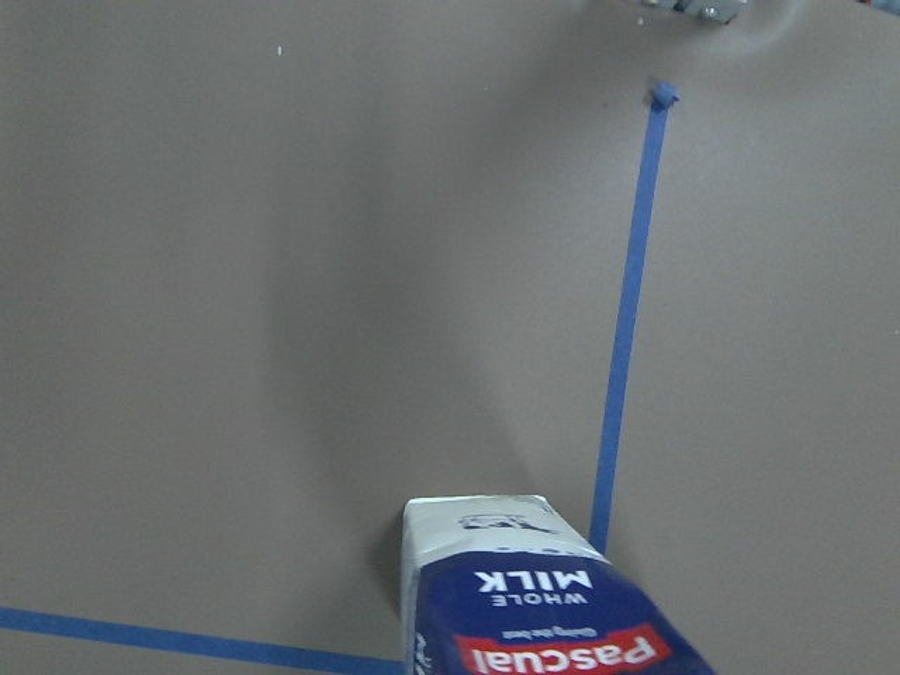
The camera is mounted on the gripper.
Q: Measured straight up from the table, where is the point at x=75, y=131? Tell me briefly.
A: Relative to the table, the height of the point at x=75, y=131 is 0.000 metres.
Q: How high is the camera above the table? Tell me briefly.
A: The camera is 0.344 metres above the table.
